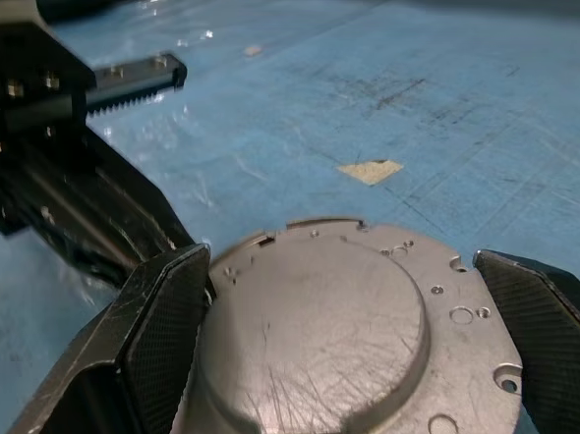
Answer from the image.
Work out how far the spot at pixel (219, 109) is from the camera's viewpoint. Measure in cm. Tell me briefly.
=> The depth of the spot at pixel (219, 109) is 31.3 cm.
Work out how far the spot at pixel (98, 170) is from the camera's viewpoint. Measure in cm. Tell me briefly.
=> The depth of the spot at pixel (98, 170) is 11.7 cm.
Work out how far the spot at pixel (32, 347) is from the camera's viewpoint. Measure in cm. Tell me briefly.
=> The depth of the spot at pixel (32, 347) is 16.6 cm.
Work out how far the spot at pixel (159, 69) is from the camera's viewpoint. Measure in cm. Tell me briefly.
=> The depth of the spot at pixel (159, 69) is 13.8 cm.
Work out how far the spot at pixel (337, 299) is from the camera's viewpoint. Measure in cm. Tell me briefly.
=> The depth of the spot at pixel (337, 299) is 9.0 cm.
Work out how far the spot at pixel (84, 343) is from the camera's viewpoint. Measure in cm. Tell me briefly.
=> The depth of the spot at pixel (84, 343) is 6.1 cm.
